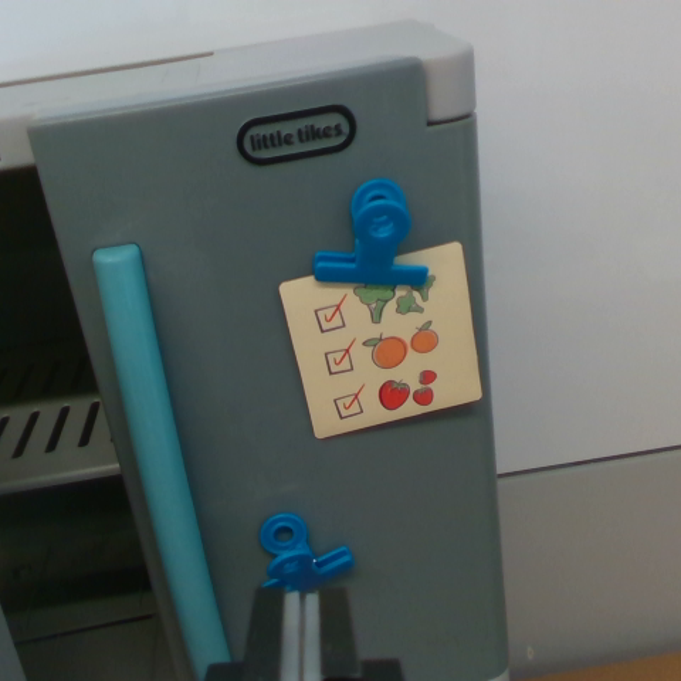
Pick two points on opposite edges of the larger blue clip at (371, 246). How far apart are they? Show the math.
True size ≈ 4.3 cm
Edge pixels: (371, 180), (371, 284)
Apparent size = 284 - 180 = 104 px
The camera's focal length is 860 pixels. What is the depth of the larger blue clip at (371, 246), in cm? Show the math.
Depth = focal length × true size / apparent size = 860 × 4.3 / 104 = 35.6 cm
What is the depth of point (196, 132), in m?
0.347
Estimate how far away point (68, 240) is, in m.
0.358
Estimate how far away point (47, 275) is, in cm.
62.4
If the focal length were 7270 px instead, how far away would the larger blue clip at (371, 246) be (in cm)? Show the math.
Depth = focal length × true size / apparent size = 7270 × 4.3 / 104 = 300.6 cm
